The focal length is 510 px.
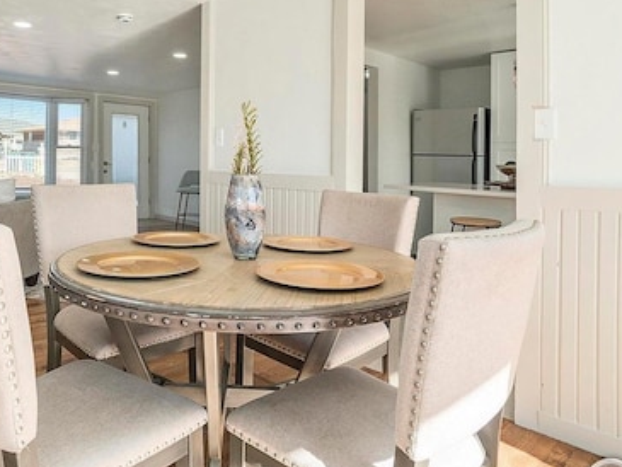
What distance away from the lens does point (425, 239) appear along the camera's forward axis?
2.92 feet

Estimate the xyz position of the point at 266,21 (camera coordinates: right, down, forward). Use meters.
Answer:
(-0.28, -1.33, 3.03)

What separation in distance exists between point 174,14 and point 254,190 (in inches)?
110

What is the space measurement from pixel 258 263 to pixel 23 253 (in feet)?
8.97

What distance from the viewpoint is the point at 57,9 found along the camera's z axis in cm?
342

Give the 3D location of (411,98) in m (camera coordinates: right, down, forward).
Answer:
(1.11, -1.55, 5.77)

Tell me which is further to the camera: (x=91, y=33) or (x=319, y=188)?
(x=91, y=33)

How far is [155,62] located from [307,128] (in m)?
3.34

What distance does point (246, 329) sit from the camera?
3.56ft

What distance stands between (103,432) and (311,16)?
247 centimetres

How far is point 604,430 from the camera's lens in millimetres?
2072

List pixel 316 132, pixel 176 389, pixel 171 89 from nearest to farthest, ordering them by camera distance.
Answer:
pixel 176 389 < pixel 316 132 < pixel 171 89

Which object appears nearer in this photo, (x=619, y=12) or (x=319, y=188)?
(x=619, y=12)

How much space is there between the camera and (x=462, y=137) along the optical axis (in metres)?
5.48

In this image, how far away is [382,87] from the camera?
5243mm

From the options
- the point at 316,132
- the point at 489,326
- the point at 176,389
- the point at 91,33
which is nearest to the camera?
the point at 489,326

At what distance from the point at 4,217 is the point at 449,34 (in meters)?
3.93

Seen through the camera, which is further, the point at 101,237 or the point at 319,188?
the point at 319,188

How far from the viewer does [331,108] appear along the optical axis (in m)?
2.81

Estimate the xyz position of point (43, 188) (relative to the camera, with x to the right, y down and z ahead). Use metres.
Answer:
(-1.07, -0.18, 1.89)

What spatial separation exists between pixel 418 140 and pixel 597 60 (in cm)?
382

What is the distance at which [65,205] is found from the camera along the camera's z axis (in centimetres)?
196

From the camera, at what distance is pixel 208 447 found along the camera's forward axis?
55.9 inches
